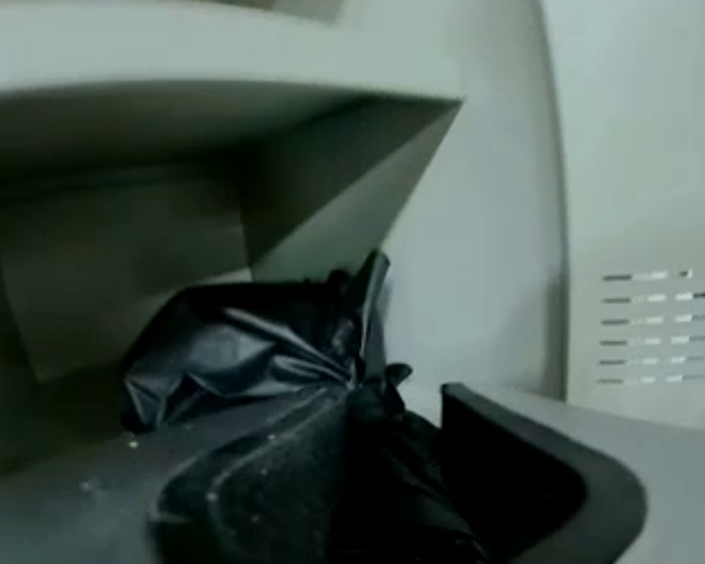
Find the depth of the spot at pixel (632, 108). Answer in cm.
11 centimeters.
What's the distance from my viewpoint to the spot at pixel (661, 52) in cm?
9 centimeters.
Which of the spot at pixel (162, 37) and the spot at pixel (542, 57) is the camera farther from?
The spot at pixel (542, 57).
Say the depth of the spot at pixel (676, 19). Answer in cm.
8 centimeters.
Estimate depth: the spot at pixel (481, 3). Answer in cm.
12 centimeters.
